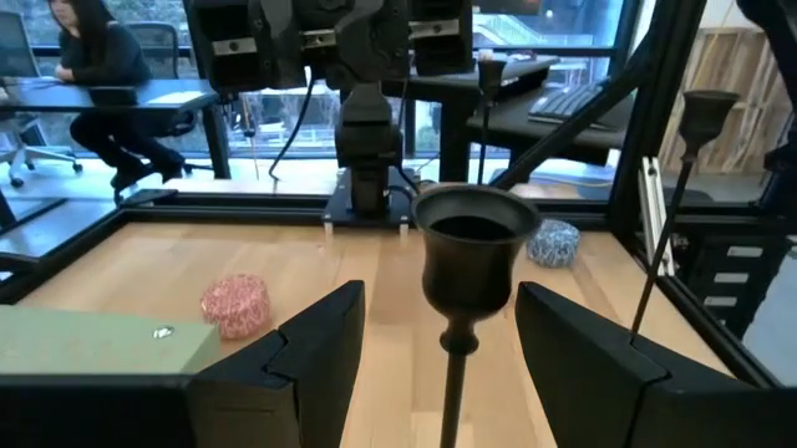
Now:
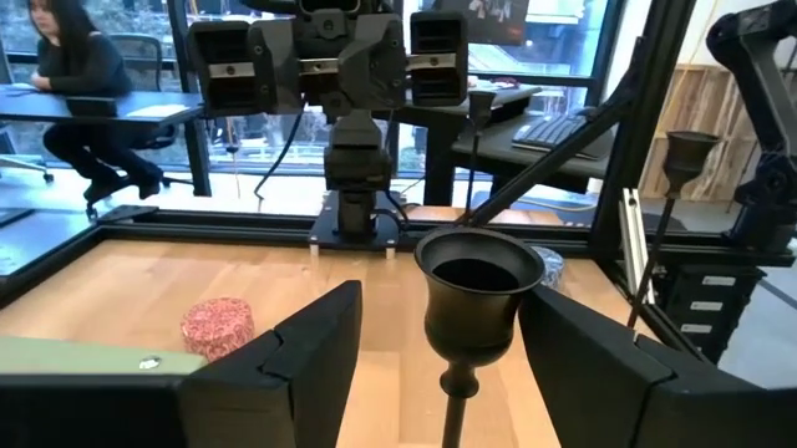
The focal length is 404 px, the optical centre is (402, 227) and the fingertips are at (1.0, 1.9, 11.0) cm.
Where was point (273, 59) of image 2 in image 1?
[271, 31]
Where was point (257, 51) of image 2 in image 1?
[257, 25]
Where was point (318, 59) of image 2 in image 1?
[319, 31]
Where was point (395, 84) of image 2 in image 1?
[397, 53]
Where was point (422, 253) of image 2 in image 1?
[418, 208]
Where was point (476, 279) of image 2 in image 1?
[473, 233]
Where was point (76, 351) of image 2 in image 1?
[102, 322]
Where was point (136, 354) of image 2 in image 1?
[151, 322]
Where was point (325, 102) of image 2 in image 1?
[330, 76]
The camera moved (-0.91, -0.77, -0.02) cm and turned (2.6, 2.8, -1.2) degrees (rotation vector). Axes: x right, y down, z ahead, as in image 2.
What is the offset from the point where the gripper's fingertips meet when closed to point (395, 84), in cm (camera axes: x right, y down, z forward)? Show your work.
Match in image 1: (397, 53)
Lens distortion: small
Without the rotation = (397, 53) rotated by (-2.6, -2.8, 1.2) degrees = (381, 74)
Parallax in x = 381 - 395 = -14 px
Pixels from centre = 381 - 402 = -21 px
Depth = (focal length × move right - pixels from centre × move ahead) / parallax = (404 × (-0.91) - (-21) × (-0.02)) / (-14) = (-367.64 - 0.42) / (-14) = -368.06 / (-14) = 26.3 cm
Right of the camera = (x - centre x) × depth / focal length = (395 - 402) × 26.3 / 404 = -0.5 cm
Down from the camera = (y - centre y) × depth / focal length = (84 - 227) × 26.3 / 404 = -9.3 cm
Offset = (right, down, depth) - fingertips = (-0.5, -9.3, 26.3) - (1.0, 1.9, 11.0) = (-1.5, -11.2, 15.3) cm
Between the fingers? no
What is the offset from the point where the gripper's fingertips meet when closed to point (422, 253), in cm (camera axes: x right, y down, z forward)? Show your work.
Match in image 1: (418, 208)
Lens distortion: small
Without the rotation = (418, 208) rotated by (-2.6, -2.8, 1.2) degrees = (398, 226)
Parallax in y = 226 - 253 = -27 px
Pixels from centre = 226 - 227 = -1 px
Depth = (focal length × move down - pixels from centre × move ahead) / parallax = (404 × (-0.77) - (-1) × (-0.02)) / (-27) = (-311.08 - 0.02) / (-27) = -311.1 / (-27) = 11.5 cm
Right of the camera = (x - centre x) × depth / focal length = (422 - 402) × 11.5 / 404 = 0.6 cm
Down from the camera = (y - centre y) × depth / focal length = (253 - 227) × 11.5 / 404 = 0.7 cm
Offset = (right, down, depth) - fingertips = (0.6, 0.7, 11.5) - (1.0, 1.9, 11.0) = (-0.4, -1.2, 0.5) cm
Between the fingers? maybe
